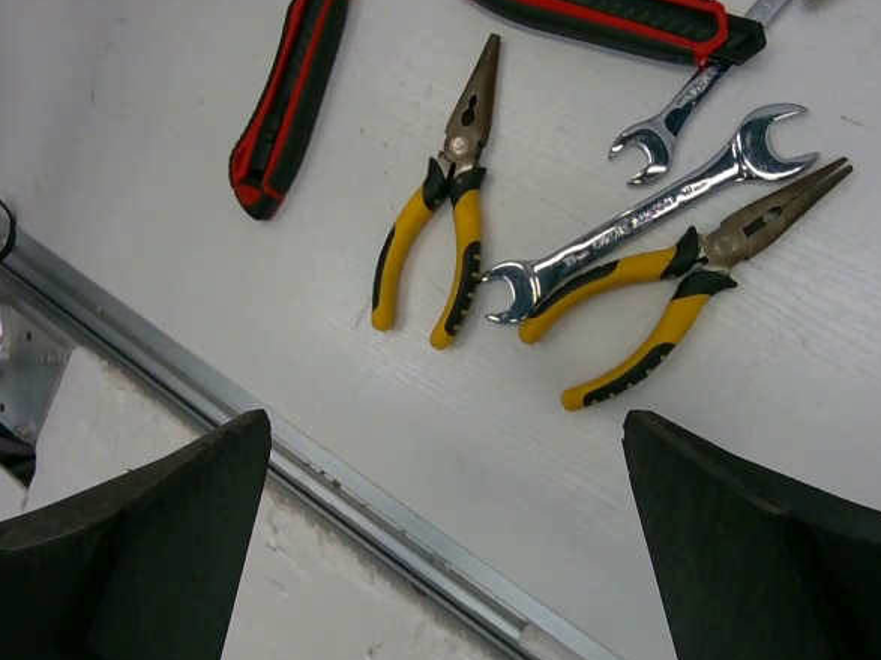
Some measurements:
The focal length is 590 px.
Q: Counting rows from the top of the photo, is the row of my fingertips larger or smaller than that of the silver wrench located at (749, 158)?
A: larger
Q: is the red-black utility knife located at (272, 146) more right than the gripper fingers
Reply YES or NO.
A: NO
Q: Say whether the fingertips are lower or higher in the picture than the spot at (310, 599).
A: higher
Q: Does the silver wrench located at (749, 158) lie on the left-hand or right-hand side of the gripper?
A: right
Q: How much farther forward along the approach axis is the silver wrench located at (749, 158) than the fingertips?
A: 15.3 centimeters
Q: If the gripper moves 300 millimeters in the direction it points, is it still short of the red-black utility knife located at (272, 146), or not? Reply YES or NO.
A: NO
